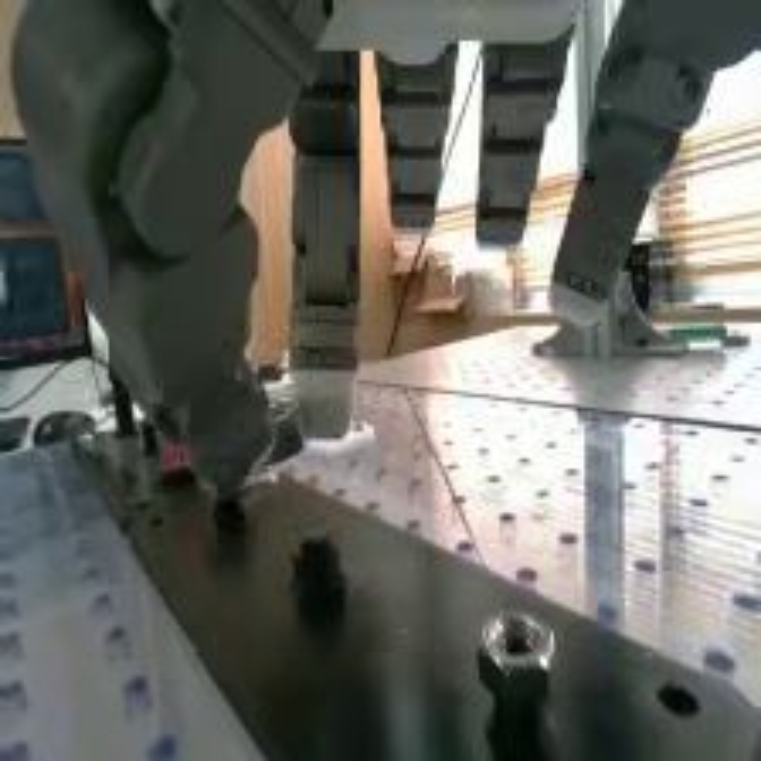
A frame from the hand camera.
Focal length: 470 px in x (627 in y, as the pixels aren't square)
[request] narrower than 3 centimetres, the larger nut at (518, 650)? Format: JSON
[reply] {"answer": true}
